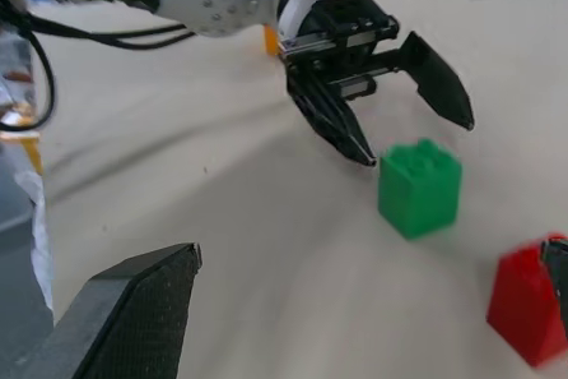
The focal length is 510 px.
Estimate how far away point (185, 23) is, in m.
0.32
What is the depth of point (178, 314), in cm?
9.2
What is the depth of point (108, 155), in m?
0.33
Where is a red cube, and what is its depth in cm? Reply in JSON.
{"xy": [529, 301], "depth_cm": 18.5}
